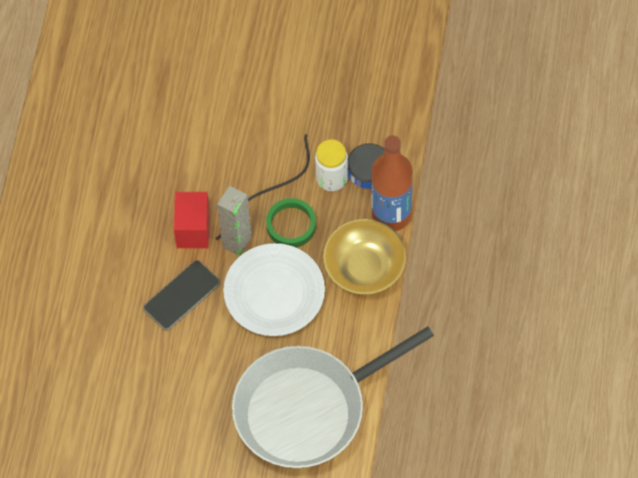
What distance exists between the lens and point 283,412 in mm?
5017

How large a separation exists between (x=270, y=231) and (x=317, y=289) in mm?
148

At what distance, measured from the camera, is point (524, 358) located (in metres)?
6.031

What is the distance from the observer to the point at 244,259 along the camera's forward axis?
513.4cm

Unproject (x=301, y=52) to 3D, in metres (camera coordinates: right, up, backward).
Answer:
(-0.034, 0.369, -5.343)

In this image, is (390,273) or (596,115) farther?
(596,115)

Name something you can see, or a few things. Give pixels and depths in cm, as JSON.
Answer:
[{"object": "jar", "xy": [331, 165], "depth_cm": 511.2}, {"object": "bowl", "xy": [364, 256], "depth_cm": 514.9}]

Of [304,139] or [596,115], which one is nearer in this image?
[304,139]

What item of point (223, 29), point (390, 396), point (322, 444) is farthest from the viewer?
point (390, 396)

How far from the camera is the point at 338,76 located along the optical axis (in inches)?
209.40

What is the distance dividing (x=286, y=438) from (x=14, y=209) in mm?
710

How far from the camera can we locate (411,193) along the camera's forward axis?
16.675 ft

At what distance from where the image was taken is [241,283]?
5125mm

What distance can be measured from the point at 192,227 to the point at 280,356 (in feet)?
0.976

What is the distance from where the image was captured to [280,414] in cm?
501.6

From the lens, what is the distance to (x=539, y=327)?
19.893ft

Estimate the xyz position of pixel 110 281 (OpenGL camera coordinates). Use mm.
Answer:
(-397, -81, -5141)

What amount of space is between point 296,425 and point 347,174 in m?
0.517
